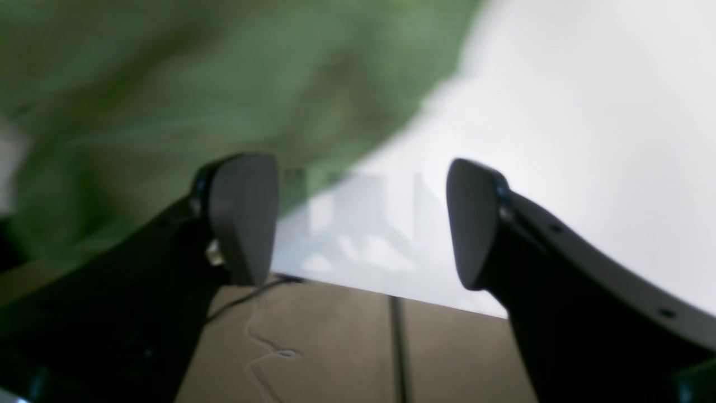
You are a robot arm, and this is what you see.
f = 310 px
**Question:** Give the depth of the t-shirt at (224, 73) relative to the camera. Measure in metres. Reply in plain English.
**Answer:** The t-shirt at (224, 73) sits 0.18 metres from the camera.

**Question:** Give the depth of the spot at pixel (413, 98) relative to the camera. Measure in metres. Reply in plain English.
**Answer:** The spot at pixel (413, 98) sits 0.18 metres from the camera.

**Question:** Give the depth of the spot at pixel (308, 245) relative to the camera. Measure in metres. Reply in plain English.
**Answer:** The spot at pixel (308, 245) sits 0.22 metres from the camera.

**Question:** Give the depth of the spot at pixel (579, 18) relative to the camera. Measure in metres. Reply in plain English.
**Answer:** The spot at pixel (579, 18) sits 0.16 metres from the camera.

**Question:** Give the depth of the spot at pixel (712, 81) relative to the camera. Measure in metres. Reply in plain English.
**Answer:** The spot at pixel (712, 81) sits 0.17 metres from the camera.

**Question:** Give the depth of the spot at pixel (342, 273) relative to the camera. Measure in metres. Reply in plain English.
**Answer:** The spot at pixel (342, 273) sits 0.22 metres from the camera.

